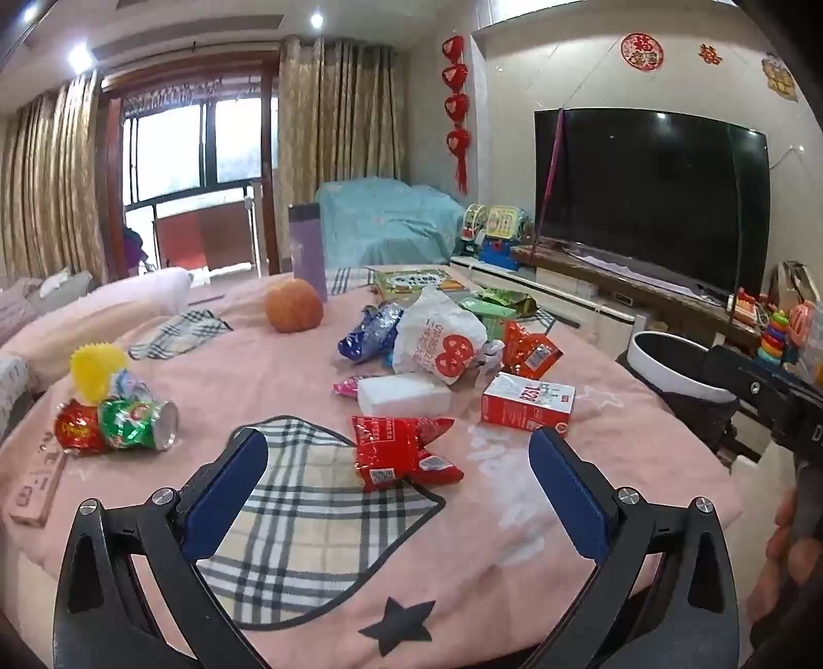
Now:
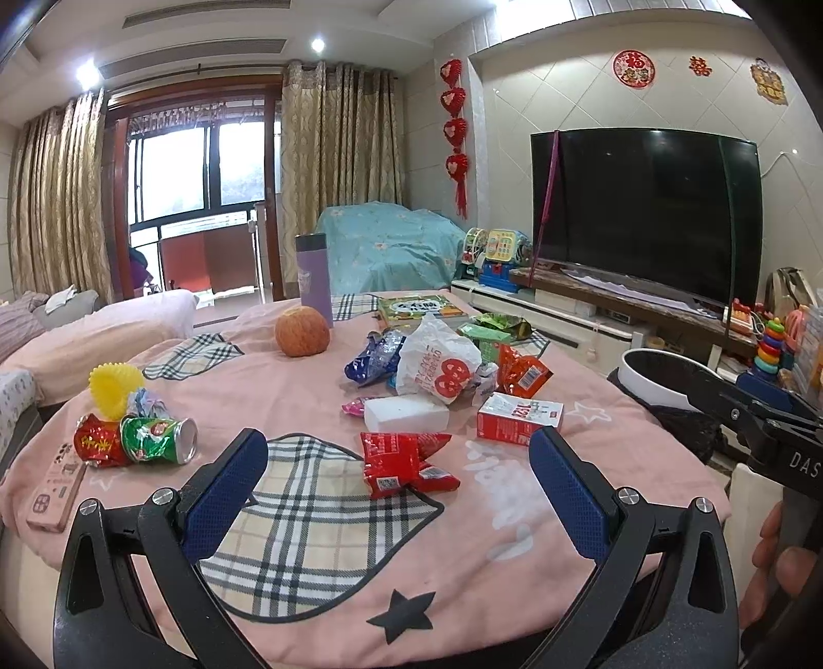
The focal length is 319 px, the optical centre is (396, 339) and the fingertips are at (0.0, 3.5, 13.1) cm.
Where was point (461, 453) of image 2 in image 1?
[464, 439]
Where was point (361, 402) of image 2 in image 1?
[354, 381]
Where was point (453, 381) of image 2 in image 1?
[456, 358]
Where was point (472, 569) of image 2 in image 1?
[476, 574]
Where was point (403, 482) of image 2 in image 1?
[399, 474]
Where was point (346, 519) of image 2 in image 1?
[337, 514]
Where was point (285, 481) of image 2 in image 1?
[271, 470]
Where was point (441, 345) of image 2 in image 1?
[442, 319]
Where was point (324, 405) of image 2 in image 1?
[314, 384]
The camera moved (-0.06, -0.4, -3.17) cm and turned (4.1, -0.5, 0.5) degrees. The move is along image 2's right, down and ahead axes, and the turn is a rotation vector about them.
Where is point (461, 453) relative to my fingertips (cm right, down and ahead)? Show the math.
In image 1: (464, 439)
Lens distortion: too large to triangulate
Estimated depth ≈ 29.1 cm
Right of the camera ≈ 6.3 cm
Down from the camera ≈ 11.0 cm
Offset = (right, down, depth) - fingertips = (6.3, 11.0, 29.1) - (0.0, 3.5, 13.1) = (6.3, 7.5, 16.0) cm
Is that point where the fingertips would close? no
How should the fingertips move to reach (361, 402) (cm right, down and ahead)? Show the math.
In image 1: (354, 381)
Lens distortion: small
Corrected for the turn = (354, 381) rotated by (-4.1, 0.5, -0.5) degrees = (357, 405)
Parallax in x = 357 - 361 = -4 px, too small to triangulate
Estimated depth ≈ 35.7 cm
Right of the camera = (x - centre x) × depth / focal length = (361 - 396) × 35.7 / 319 = -3.9 cm
Down from the camera = (y - centre y) × depth / focal length = (402 - 339) × 35.7 / 319 = 7.1 cm
Offset = (right, down, depth) - fingertips = (-3.9, 7.1, 35.7) - (0.0, 3.5, 13.1) = (-3.9, 3.6, 22.6) cm
Is that point where the fingertips would close? no
